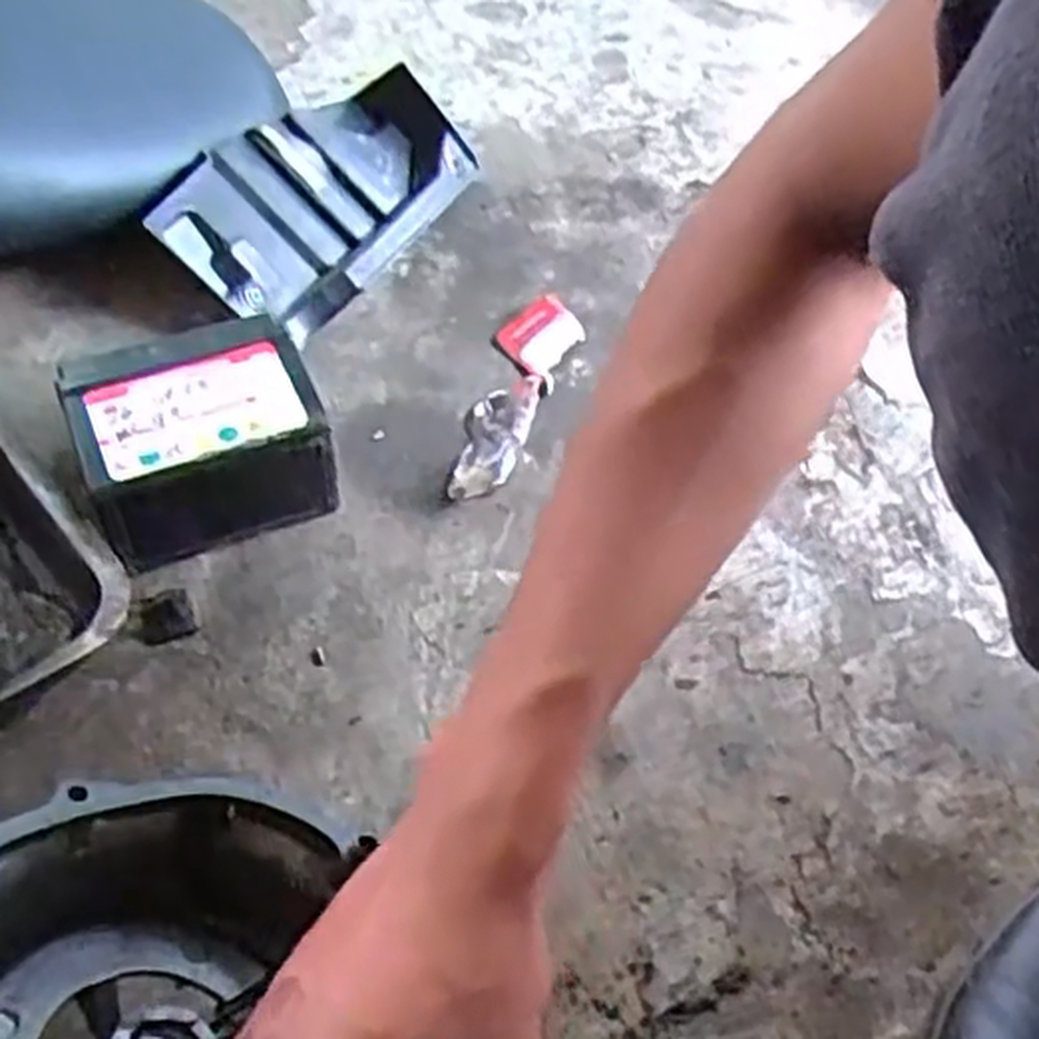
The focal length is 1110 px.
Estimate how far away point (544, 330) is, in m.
0.645
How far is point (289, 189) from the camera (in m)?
0.660
